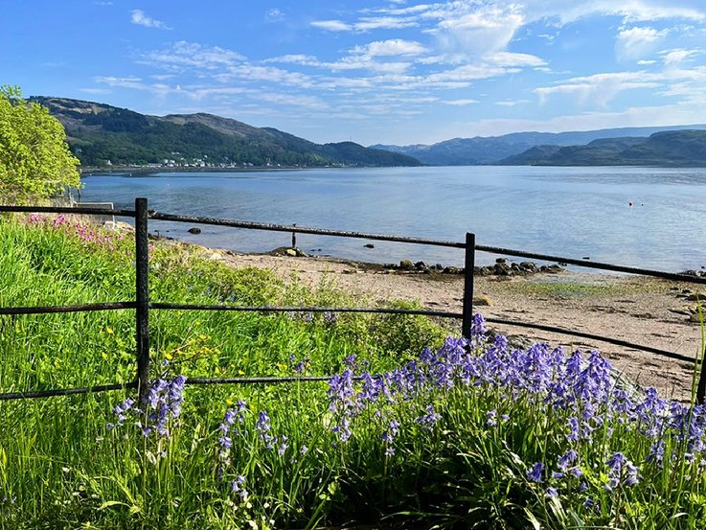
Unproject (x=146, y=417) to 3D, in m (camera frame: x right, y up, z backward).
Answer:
(-1.00, -0.74, -3.03)

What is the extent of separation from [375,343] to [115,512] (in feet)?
23.1

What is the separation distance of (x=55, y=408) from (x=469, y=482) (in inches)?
95.1

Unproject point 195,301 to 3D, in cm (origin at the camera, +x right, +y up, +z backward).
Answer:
(-206, -48, -820)

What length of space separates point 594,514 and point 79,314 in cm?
509

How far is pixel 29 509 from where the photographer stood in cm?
294

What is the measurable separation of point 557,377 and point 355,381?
1.90 meters

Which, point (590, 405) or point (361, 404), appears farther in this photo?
point (361, 404)

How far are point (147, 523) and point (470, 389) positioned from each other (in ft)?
5.80

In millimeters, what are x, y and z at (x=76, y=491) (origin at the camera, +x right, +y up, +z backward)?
(-1339, -1094, -3027)

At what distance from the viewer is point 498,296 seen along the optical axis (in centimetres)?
2519

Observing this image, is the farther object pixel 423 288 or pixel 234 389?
pixel 423 288

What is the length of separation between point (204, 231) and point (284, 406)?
155 feet

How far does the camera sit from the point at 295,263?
29453 millimetres

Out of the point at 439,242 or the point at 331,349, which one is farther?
the point at 331,349

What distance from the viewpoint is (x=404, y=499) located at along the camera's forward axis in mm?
3232

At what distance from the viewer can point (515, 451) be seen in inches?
120

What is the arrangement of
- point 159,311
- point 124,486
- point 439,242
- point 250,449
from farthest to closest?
point 159,311 > point 439,242 > point 250,449 > point 124,486

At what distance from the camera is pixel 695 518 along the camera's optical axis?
257 cm

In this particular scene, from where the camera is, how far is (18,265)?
23.6ft

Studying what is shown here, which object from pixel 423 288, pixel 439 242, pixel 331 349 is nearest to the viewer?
pixel 439 242

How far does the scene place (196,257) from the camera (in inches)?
461

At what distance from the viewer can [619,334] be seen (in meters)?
19.5
